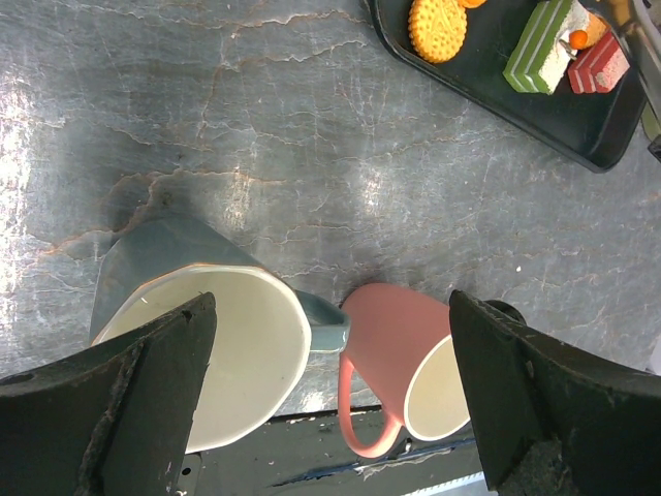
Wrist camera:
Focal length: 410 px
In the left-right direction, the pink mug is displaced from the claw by 41 millimeters to the right.
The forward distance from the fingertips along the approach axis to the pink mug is 32 millimeters.
